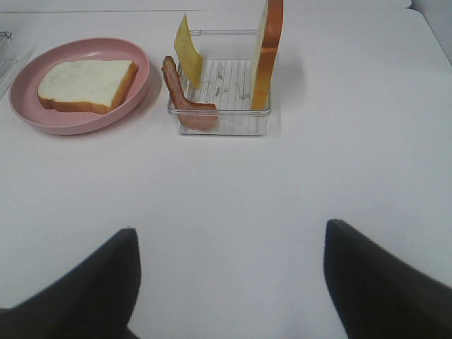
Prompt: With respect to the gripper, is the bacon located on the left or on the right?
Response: Left

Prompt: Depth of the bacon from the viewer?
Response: 18.2 inches

